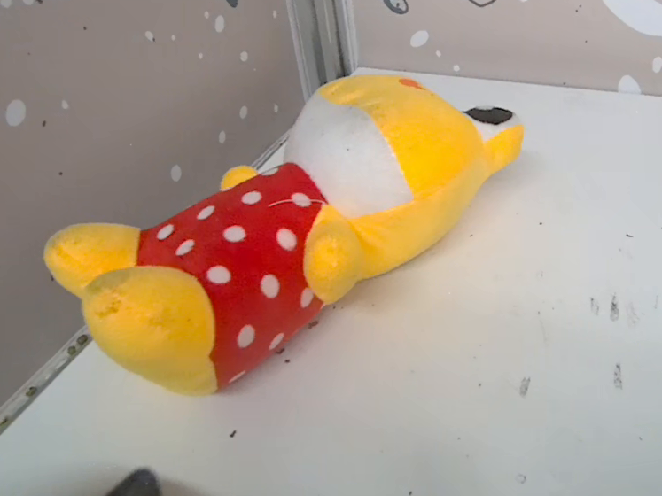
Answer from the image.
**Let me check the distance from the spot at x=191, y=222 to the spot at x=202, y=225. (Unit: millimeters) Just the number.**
10

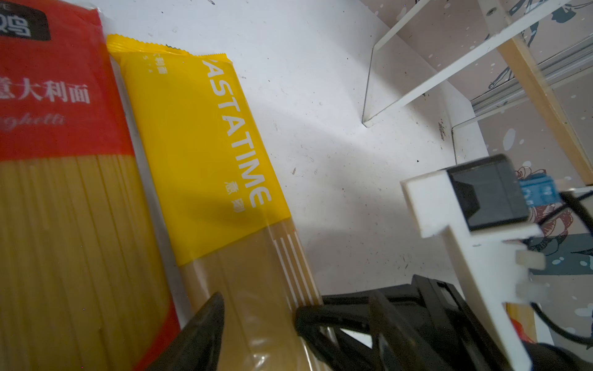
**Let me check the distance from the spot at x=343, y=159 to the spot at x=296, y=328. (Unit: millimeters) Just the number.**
181

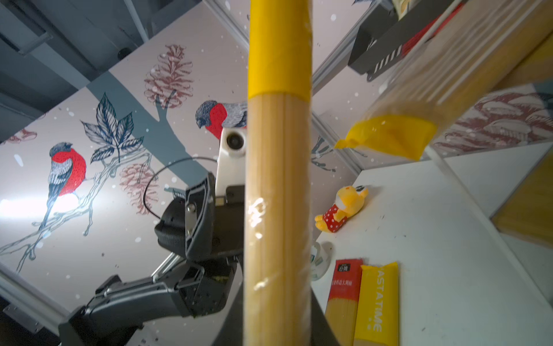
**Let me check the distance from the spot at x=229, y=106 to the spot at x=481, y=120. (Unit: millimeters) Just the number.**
761

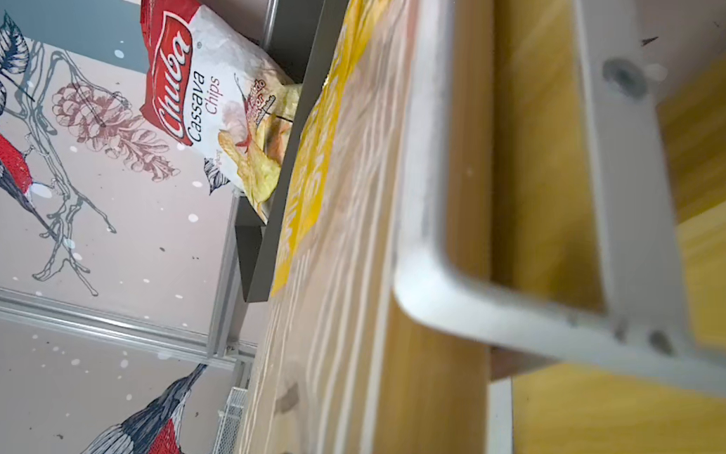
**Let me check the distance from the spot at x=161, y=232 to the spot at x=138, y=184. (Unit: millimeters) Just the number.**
93

